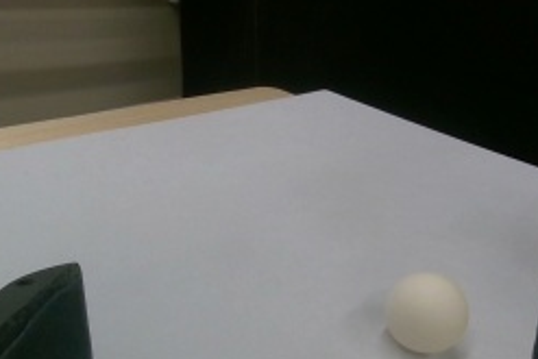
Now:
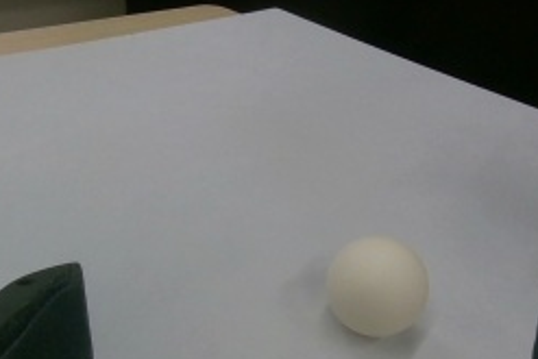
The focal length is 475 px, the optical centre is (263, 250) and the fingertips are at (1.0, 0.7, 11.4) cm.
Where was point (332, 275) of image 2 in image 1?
[388, 302]
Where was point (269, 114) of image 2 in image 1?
[325, 179]
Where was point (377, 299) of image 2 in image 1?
[427, 319]
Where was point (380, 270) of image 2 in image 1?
[428, 297]
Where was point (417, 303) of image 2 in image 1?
[460, 326]
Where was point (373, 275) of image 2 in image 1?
[423, 300]
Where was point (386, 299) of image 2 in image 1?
[434, 321]
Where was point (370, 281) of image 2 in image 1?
[421, 305]
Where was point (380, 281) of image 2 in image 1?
[429, 306]
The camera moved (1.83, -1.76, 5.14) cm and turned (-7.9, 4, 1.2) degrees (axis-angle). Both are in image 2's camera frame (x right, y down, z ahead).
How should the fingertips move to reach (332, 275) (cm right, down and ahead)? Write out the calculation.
In image 1: (388, 302)
Lens distortion: small
Without the rotation = (388, 302) rotated by (7.9, -4, -1.2) degrees = (353, 234)
Shift in y = 234 - 275 = -41 px
Pixels from centre = 234 - 250 = -16 px
Depth = (focal length * move down - pixels from centre * move ahead) / shift = (475 * (-1.76) - (-16) * 5.14) / (-41) = (-836 - (-82.24)) / (-41) = -753.76 / (-41) = 18.4 cm
Right of the camera = (x - centre x) * depth / focal length = (332 - 263) * 18.4 / 475 = 2.7 cm
Down from the camera = (y - centre y) * depth / focal length = (275 - 250) * 18.4 / 475 = 1.0 cm
From the fingertips = (right, down, depth) - fingertips = (2.7, 1.0, 18.4) - (1.0, 0.7, 11.4) = (1.7, 0.3, 7.0) cm
Between the fingers? no
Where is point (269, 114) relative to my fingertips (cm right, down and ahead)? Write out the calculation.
In image 1: (325, 179)
Lens distortion: small
Without the rotation = (325, 179) rotated by (7.9, -4, -1.2) degrees = (291, 110)
Shift in x = 291 - 269 = 22 px
Pixels from centre = 291 - 263 = 28 px
Depth = (focal length * move right - pixels from centre * move ahead) / shift = (475 * 1.83 - 28 * 5.14) / 22 = (869.25 - 143.92) / 22 = 725.33 / 22 = 33.0 cm
Right of the camera = (x - centre x) * depth / focal length = (269 - 263) * 33.0 / 475 = 0.4 cm
Down from the camera = (y - centre y) * depth / focal length = (114 - 250) * 33.0 / 475 = -9.4 cm
From the fingertips = (right, down, depth) - fingertips = (0.4, -9.4, 33.0) - (1.0, 0.7, 11.4) = (-0.6, -10.1, 21.6) cm
Between the fingers? no
